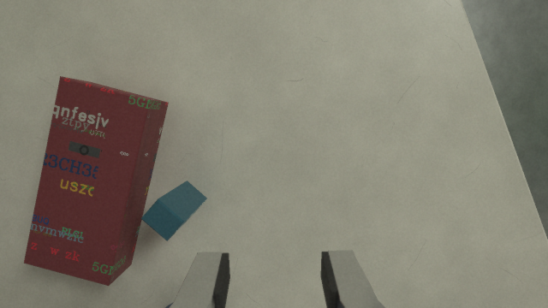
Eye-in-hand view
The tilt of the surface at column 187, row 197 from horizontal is 90°.
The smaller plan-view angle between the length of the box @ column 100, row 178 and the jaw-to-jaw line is 75°.
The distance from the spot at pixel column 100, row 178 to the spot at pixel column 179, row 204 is 4.8 cm.
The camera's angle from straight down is 6°.
